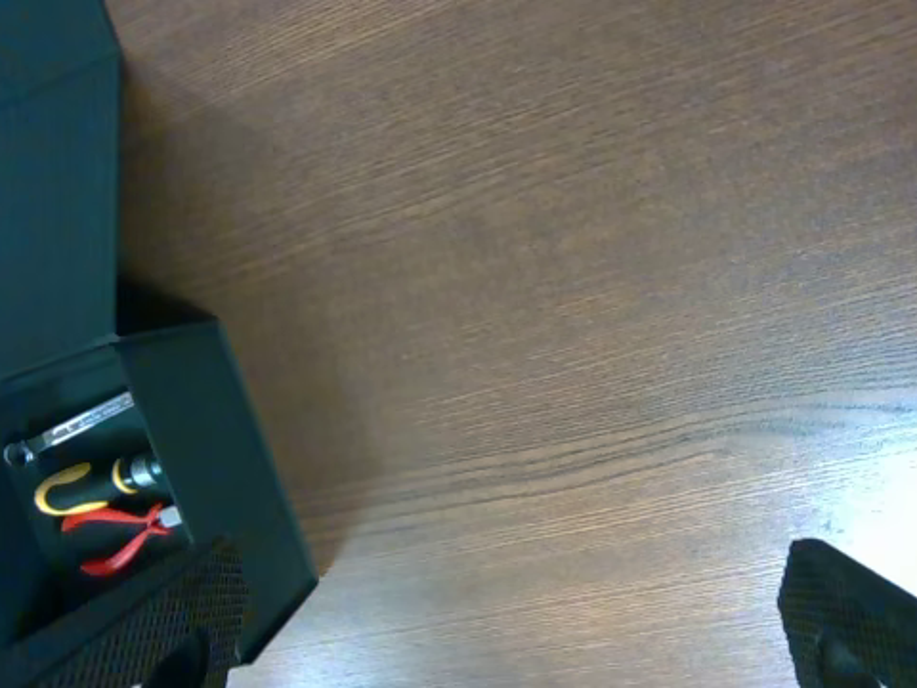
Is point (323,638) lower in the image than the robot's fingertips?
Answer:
Yes.
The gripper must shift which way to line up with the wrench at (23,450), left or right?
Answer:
Easy: left.
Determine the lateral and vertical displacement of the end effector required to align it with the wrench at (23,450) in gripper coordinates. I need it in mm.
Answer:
Go 324 mm to the left and 162 mm down.
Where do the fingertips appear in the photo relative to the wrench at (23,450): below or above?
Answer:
In the photo, the fingertips are below the wrench at (23,450).
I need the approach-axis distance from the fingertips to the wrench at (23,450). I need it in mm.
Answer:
It's 265 mm.
